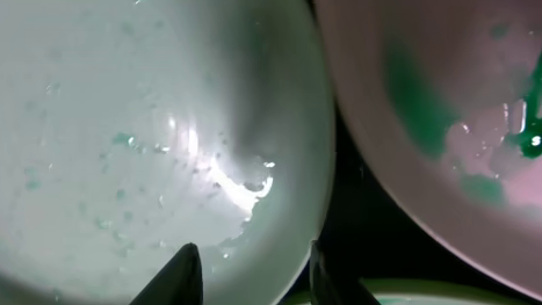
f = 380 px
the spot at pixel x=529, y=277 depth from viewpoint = 4.3 inches
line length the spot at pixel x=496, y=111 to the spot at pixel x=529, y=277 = 1.9 inches
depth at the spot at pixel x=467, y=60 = 3.8 inches
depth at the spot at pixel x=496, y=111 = 3.9 inches
